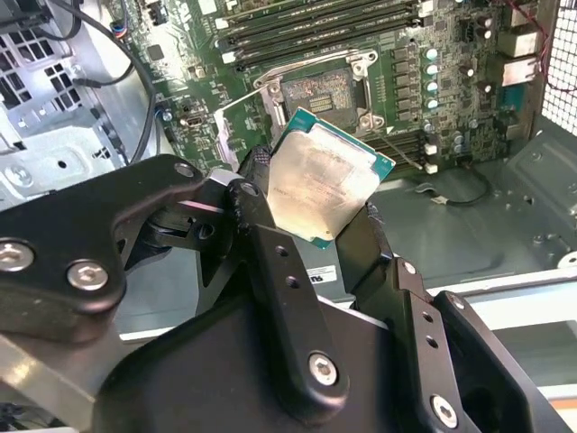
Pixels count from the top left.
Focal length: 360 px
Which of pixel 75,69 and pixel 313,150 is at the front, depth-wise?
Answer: pixel 313,150
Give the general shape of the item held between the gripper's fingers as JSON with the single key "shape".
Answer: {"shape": "flat and roughly square"}
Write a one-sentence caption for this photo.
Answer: A black robotic gripper holds a computer processor above the open socket of a green motherboard.
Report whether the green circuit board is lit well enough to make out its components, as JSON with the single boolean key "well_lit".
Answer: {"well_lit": true}
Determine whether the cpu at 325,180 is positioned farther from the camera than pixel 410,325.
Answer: Yep.
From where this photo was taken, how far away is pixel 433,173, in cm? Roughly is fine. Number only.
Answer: 34
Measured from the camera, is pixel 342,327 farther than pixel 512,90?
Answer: Nope.
